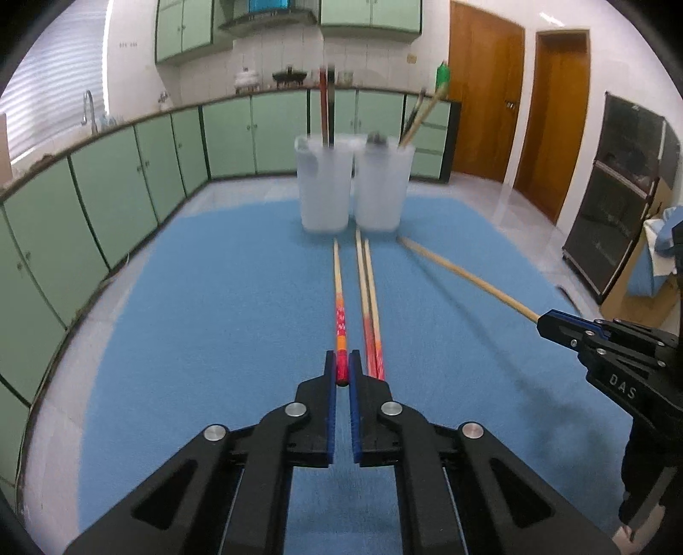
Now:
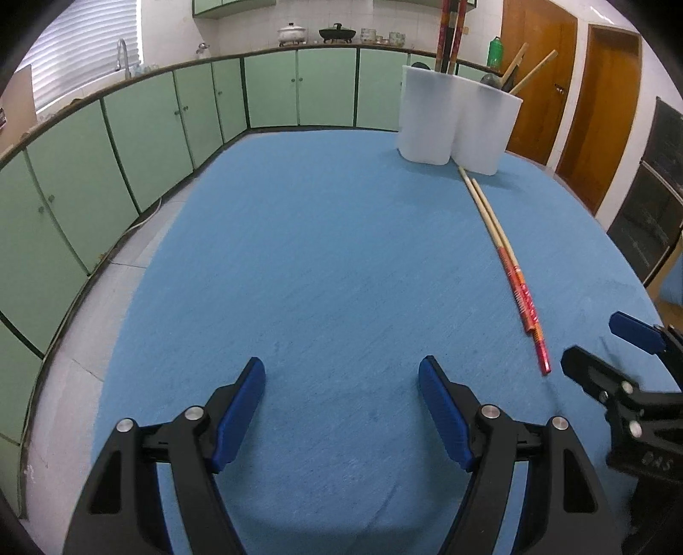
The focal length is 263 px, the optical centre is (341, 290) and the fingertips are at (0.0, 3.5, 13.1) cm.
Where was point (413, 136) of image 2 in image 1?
[307, 210]
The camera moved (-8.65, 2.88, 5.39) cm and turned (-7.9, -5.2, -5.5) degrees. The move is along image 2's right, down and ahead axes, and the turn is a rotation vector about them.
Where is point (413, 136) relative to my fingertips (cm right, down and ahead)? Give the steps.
Match in image 1: (307, 210)
Lens distortion: too large to triangulate
Estimated depth ≈ 26.5 cm
Right of the camera ≈ 8.5 cm
Down from the camera ≈ -18.3 cm
Offset = (right, down, depth) - fingertips = (8.5, -18.3, 26.5) - (0.0, 3.5, 13.1) = (8.5, -21.8, 13.4) cm
Is that point where the fingertips would close? no
